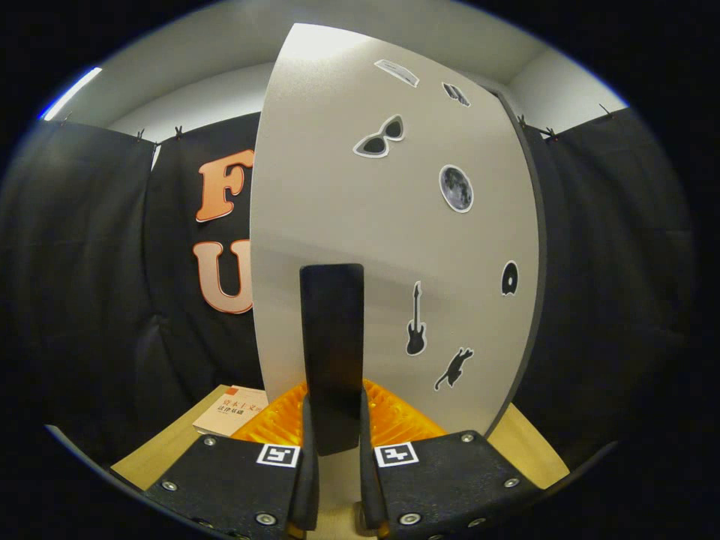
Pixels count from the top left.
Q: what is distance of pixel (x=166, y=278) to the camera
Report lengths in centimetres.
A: 76 centimetres
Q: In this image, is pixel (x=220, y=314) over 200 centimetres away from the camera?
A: no
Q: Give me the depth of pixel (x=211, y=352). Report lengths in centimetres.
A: 79 centimetres
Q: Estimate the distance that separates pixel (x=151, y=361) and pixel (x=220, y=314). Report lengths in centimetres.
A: 42 centimetres
